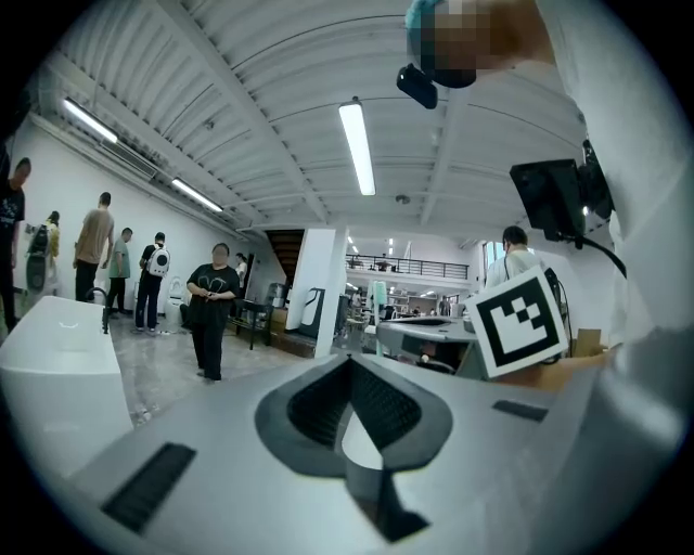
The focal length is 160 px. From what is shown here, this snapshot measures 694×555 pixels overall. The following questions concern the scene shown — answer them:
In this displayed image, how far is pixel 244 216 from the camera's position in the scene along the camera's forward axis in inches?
124.50

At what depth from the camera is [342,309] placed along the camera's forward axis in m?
3.166

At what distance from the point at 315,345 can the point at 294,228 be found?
7.458 feet

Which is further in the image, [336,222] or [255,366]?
[336,222]

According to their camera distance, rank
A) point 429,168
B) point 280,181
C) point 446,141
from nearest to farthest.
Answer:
point 446,141
point 429,168
point 280,181

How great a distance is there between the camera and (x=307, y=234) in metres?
3.129

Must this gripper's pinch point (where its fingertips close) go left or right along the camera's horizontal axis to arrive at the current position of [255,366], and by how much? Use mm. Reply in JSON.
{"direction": "left", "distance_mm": 1223}

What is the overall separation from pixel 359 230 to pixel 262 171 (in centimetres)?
182.5

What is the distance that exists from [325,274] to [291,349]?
1520mm

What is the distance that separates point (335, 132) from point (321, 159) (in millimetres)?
423

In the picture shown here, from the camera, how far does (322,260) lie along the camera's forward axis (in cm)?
321.8

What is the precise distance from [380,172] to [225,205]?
2.881 metres

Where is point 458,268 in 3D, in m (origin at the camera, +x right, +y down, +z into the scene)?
(2.919, -0.218, 3.876)

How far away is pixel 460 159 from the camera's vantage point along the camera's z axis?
1312mm

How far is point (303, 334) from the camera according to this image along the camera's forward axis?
294.0 centimetres

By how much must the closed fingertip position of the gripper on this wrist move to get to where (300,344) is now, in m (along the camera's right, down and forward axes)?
(-0.803, 1.091, 2.481)

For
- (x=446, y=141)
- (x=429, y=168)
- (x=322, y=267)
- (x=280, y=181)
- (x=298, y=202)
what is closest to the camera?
(x=446, y=141)

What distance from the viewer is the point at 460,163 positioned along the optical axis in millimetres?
1355

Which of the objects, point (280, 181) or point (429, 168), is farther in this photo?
point (280, 181)

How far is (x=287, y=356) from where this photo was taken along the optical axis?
2453 mm

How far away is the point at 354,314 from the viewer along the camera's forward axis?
378.9 cm

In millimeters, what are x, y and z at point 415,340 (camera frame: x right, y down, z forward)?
(72, 69, 160)

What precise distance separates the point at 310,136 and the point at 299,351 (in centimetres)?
301.4

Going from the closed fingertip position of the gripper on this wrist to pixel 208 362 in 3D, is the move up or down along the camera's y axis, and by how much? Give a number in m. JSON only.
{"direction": "down", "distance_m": 0.764}

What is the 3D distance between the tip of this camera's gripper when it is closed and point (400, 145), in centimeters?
191.6

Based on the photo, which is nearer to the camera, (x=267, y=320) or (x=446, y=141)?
(x=446, y=141)

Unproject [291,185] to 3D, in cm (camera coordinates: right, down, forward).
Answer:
(-84.7, -135.2, 218.9)
